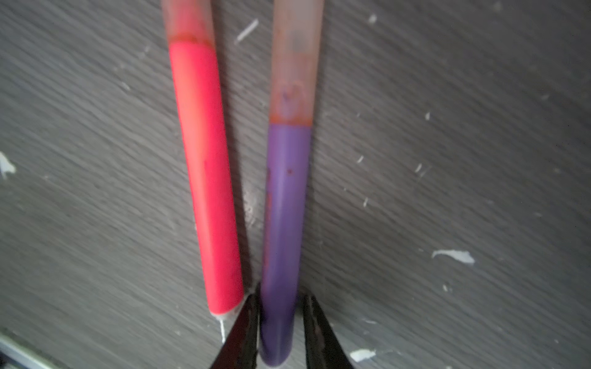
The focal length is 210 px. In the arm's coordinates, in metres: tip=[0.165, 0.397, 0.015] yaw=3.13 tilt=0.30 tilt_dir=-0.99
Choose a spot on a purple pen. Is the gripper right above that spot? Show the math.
Purple pen: at (298, 14)
Going straight down, the gripper lands at: (280, 304)
Offset right in the image ≈ 0.008 m
Offset up in the image ≈ 0.103 m
Image right, in the arm's axes = (cos(yaw), sin(yaw)) = (cos(3.13), sin(3.13)) = (-1.000, 0.012)
Image up, in the arm's axes = (-sin(yaw), cos(yaw)) = (-0.012, -1.000)
Move = offset right × image right + offset up × image up = 0.008 × (-1.000, 0.012) + 0.103 × (-0.012, -1.000) = (-0.009, -0.103) m
New position = tip + move = (0.165, 0.397) + (-0.009, -0.103) = (0.156, 0.294) m
Distance to move = √((-0.009)² + (-0.103)²) = 0.103 m
Lined up (within 0.02 m)? 0.103 ≥ 0.02, so no
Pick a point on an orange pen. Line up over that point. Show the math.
Orange pen: at (187, 14)
Going straight down, the gripper lands at: (280, 304)
Offset right in the image ≈ -0.026 m
Offset up in the image ≈ 0.106 m
Image right, in the arm's axes = (cos(yaw), sin(yaw)) = (cos(3.13), sin(3.13)) = (-1.000, 0.012)
Image up, in the arm's axes = (-sin(yaw), cos(yaw)) = (-0.012, -1.000)
Move = offset right × image right + offset up × image up = -0.026 × (-1.000, 0.012) + 0.106 × (-0.012, -1.000) = (0.025, -0.106) m
New position = tip + move = (0.165, 0.397) + (0.025, -0.106) = (0.190, 0.291) m
Distance to move = √(0.025² + (-0.106)²) = 0.109 m
Lined up already (within 0.02 m)? 0.109 ≥ 0.02, so no
